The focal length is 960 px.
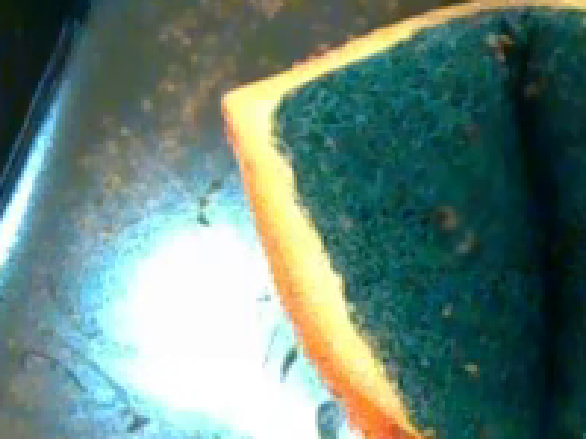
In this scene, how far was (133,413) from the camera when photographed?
0.648ft

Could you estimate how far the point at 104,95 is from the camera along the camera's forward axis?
0.181 meters

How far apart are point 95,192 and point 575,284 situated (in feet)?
0.394

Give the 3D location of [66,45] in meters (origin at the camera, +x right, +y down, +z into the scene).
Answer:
(-0.038, -0.030, 0.177)

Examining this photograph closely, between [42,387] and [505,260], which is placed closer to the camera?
[505,260]

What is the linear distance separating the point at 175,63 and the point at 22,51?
25mm

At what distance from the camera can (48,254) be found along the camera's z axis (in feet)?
0.626

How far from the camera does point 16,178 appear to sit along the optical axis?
18.6 centimetres

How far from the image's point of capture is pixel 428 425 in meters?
0.080

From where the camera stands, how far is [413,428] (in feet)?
0.268

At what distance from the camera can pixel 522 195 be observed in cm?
8.7

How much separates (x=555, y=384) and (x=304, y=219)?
1.08 inches

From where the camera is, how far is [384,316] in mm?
85

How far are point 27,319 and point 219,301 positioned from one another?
0.115 feet

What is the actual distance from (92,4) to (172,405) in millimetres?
76

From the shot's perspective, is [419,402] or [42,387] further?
[42,387]

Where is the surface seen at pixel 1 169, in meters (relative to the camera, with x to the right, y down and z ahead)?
(-0.049, -0.009, 0.183)

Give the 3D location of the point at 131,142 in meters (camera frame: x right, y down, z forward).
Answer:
(-0.028, -0.014, 0.182)

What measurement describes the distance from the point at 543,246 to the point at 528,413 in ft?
0.051

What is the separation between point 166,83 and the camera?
17.8 cm
